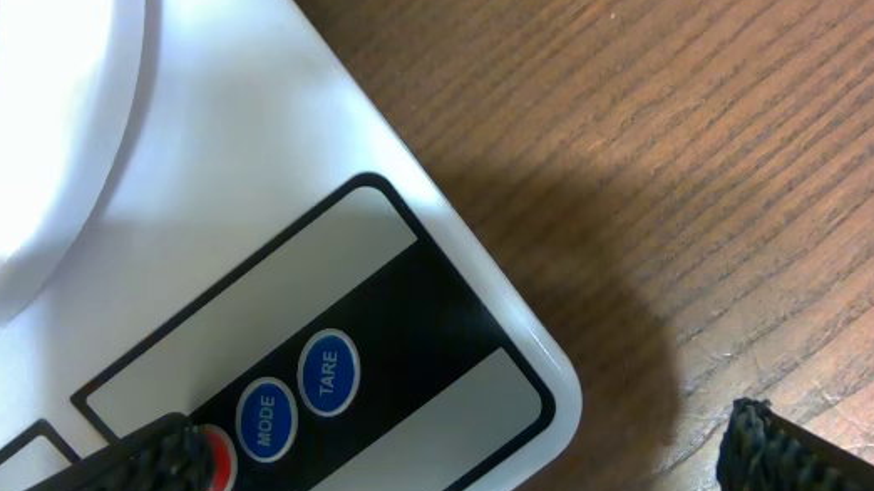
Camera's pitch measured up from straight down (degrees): 5
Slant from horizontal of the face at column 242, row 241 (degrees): 4
